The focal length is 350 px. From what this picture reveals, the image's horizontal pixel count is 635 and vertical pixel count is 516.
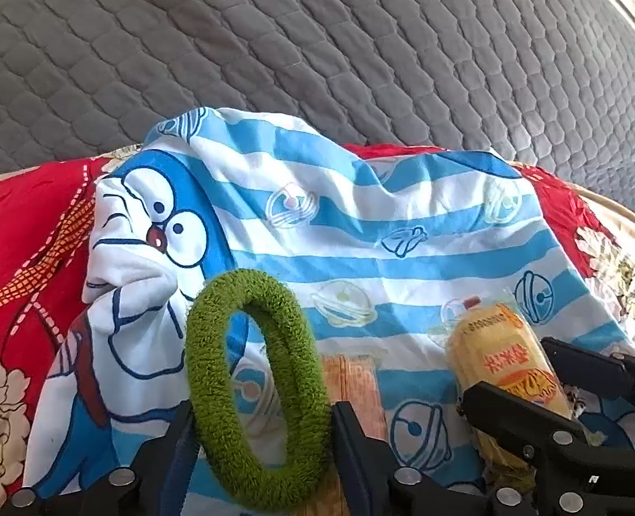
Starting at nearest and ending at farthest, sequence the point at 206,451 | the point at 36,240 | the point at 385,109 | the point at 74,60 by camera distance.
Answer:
the point at 206,451
the point at 36,240
the point at 74,60
the point at 385,109

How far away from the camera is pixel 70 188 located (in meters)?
0.26

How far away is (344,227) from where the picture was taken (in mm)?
226

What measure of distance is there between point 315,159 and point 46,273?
19.0 centimetres

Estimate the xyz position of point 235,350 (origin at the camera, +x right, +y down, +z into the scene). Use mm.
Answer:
(-41, 46, 166)

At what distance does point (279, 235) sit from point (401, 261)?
0.09 metres

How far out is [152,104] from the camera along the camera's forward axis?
37.2 centimetres

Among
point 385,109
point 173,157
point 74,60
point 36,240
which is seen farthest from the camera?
point 385,109

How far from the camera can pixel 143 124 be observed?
381mm

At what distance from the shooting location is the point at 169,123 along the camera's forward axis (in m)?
0.18

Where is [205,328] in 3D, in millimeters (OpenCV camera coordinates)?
(-38, 23, 110)

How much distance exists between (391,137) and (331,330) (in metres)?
0.37

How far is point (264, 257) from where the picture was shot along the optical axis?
0.22 meters

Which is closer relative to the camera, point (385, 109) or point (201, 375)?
point (201, 375)

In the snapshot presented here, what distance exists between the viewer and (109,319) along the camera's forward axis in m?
0.12

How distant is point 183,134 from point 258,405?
15.0 centimetres

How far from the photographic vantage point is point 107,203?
0.504 feet

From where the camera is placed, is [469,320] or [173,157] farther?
[173,157]

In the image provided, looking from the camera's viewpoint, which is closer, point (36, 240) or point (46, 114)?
point (36, 240)

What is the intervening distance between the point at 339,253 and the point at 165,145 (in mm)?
130

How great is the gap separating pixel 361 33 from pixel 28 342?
1.582 feet

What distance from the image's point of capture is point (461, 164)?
0.21 m

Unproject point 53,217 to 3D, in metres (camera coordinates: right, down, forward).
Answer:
(-0.211, -0.044, 0.222)
